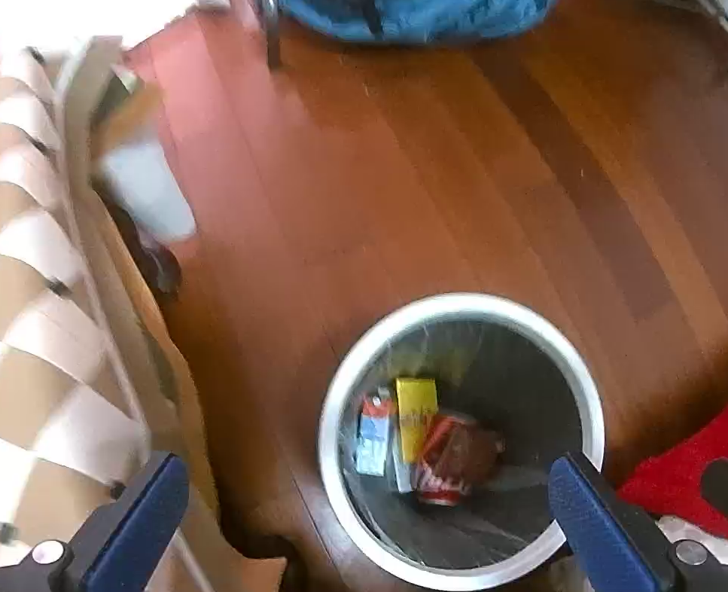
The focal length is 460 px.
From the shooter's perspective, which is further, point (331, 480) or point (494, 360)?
point (494, 360)

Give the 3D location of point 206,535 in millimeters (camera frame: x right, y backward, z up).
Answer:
(-99, -251, -148)

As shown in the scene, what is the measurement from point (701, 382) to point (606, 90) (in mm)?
660

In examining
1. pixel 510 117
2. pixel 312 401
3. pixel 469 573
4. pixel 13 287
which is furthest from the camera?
pixel 510 117

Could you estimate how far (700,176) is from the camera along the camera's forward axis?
826 millimetres

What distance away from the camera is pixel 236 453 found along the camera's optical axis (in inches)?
23.03

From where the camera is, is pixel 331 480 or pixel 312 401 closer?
pixel 331 480

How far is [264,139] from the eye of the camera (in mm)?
751

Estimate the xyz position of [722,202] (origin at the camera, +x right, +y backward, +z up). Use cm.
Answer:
(81.4, -81.0, 22.6)

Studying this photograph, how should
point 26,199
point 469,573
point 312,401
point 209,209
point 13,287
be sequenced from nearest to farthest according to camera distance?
1. point 13,287
2. point 26,199
3. point 469,573
4. point 312,401
5. point 209,209

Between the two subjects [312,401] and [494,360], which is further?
[312,401]

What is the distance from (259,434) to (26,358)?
43.9cm

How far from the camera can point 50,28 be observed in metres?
0.71

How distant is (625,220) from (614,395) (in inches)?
13.04

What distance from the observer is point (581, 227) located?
0.74 meters

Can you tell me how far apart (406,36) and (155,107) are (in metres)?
0.51

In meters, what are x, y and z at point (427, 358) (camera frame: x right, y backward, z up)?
(0.069, -0.495, -0.067)

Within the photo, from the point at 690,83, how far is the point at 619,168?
538 millimetres

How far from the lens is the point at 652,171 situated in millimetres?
808

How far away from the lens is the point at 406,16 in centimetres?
71.8

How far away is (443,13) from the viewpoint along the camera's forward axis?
72.4cm

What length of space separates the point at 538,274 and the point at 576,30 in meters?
0.73

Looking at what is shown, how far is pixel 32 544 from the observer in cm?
15.8
